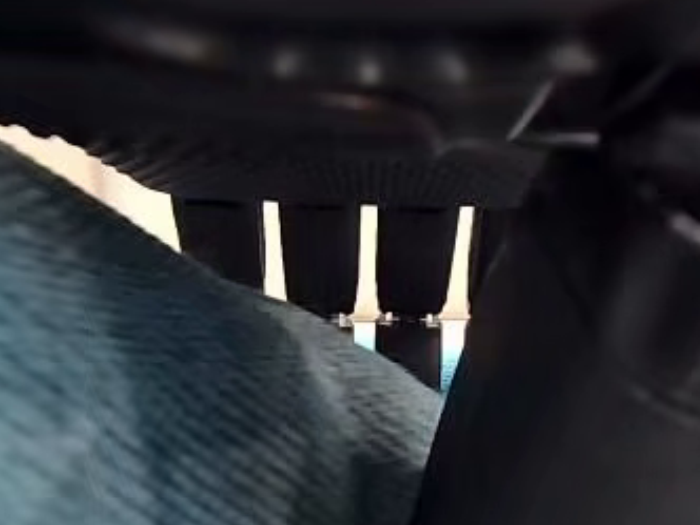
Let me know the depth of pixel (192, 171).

7.7 centimeters

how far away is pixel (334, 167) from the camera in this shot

7.2 centimeters

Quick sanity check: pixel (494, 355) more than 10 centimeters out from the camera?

No

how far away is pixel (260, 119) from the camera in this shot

5.9 centimeters

